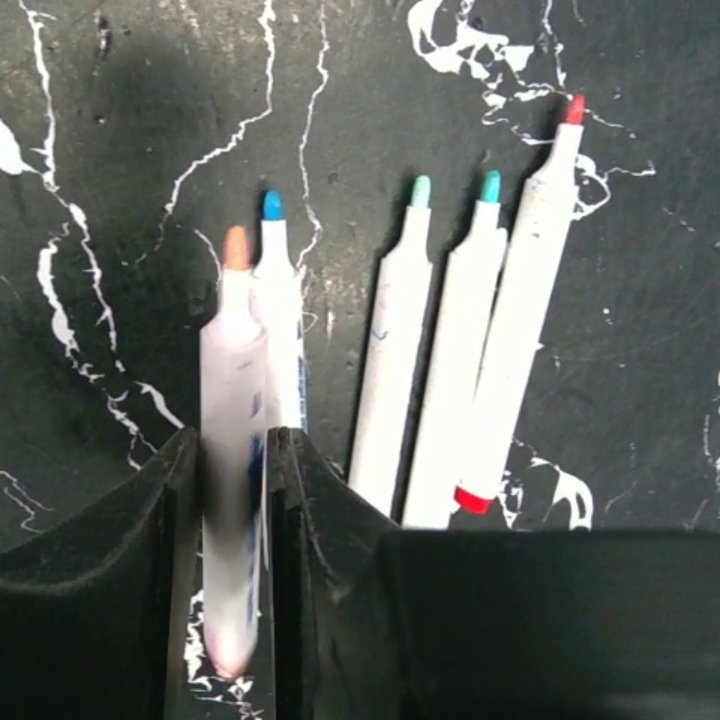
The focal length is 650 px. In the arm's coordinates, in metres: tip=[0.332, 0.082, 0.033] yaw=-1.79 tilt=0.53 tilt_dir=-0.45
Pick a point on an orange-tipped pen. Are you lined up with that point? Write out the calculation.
Orange-tipped pen: at (233, 345)
Where the gripper would land: (234, 441)
Gap right in the image: about 0.000 m
Gap up in the image: about 0.024 m
Image right, in the arm's axes = (cos(yaw), sin(yaw)) = (cos(-1.79), sin(-1.79)) = (-0.217, -0.976)
Image up, in the arm's axes = (-sin(yaw), cos(yaw)) = (0.976, -0.217)
Move = gap right * image right + gap up * image up = 0.000 * (-0.217, -0.976) + 0.024 * (0.976, -0.217) = (0.023, -0.005) m
Goal = tip + move = (0.332, 0.082) + (0.023, -0.005) = (0.355, 0.077) m
Distance to move = sqrt(0.023^2 + (-0.005)^2) = 0.024 m
Lined up (within 0.02 m)? 0.024 >= 0.02, so no
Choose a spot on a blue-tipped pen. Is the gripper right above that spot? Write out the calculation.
Blue-tipped pen: at (282, 330)
Where the gripper would land: (234, 441)
Gap right in the image: about 0.015 m
Gap up in the image: about 0.020 m
Image right, in the arm's axes = (cos(yaw), sin(yaw)) = (cos(-1.79), sin(-1.79)) = (-0.217, -0.976)
Image up, in the arm's axes = (-sin(yaw), cos(yaw)) = (0.976, -0.217)
Move = gap right * image right + gap up * image up = 0.015 * (-0.217, -0.976) + 0.020 * (0.976, -0.217) = (0.016, -0.019) m
Goal = tip + move = (0.332, 0.082) + (0.016, -0.019) = (0.348, 0.063) m
Distance to move = sqrt(0.016^2 + (-0.019)^2) = 0.025 m
Lined up (within 0.02 m)? 0.025 >= 0.02, so no
